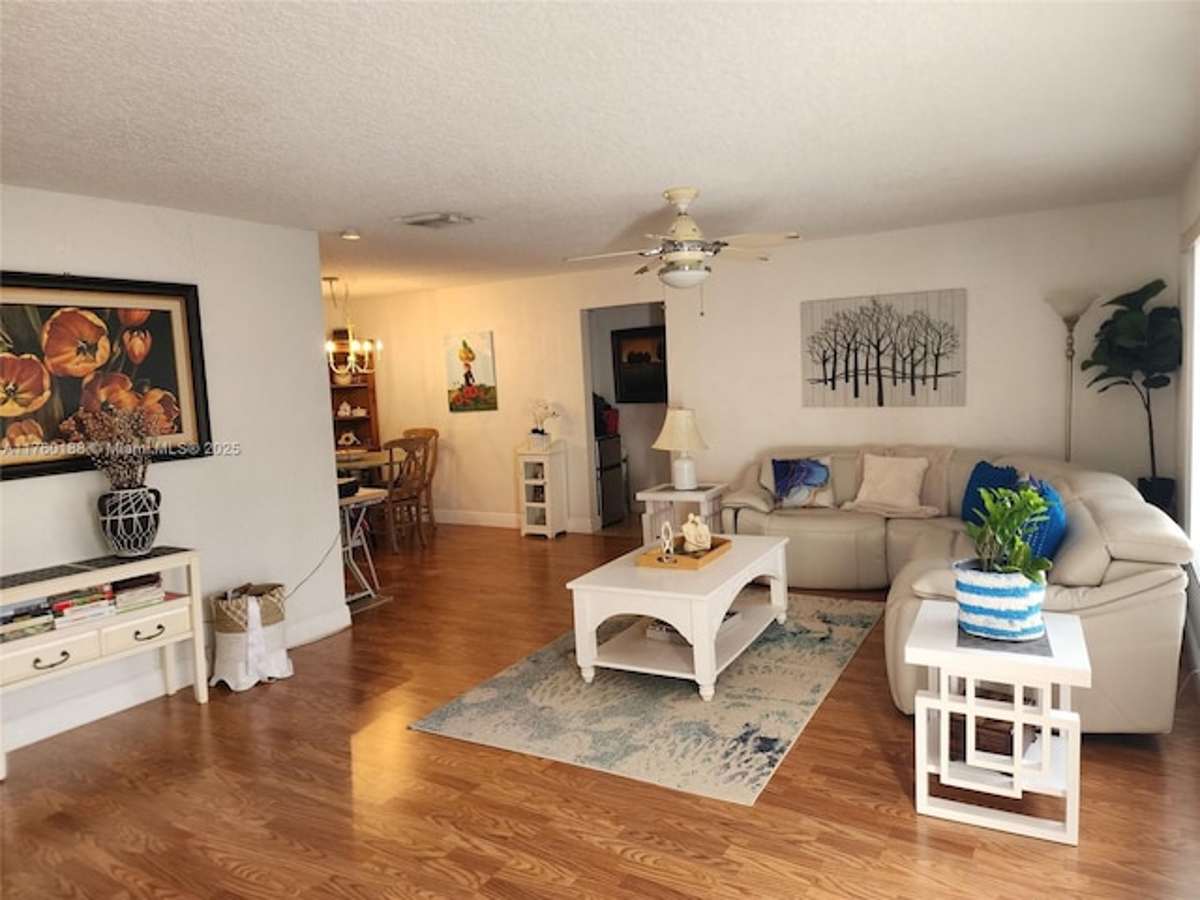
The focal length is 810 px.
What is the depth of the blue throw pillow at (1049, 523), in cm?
316.8
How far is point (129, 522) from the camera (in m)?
3.49
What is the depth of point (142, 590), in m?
3.53
